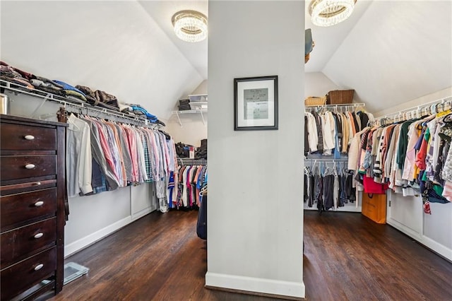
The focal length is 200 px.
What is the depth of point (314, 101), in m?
3.60
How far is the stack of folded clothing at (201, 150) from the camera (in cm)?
396.9
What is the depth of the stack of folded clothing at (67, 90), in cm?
192.1
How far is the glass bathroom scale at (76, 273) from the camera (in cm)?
175.7
